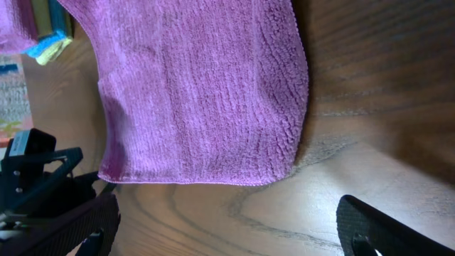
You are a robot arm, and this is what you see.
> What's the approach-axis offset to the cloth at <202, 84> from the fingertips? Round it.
0.11 meters
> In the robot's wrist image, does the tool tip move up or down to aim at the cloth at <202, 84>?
up
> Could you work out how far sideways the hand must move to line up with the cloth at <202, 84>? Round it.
left: 0.02 meters
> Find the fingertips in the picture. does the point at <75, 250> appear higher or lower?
lower
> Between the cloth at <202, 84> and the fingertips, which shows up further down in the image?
the fingertips
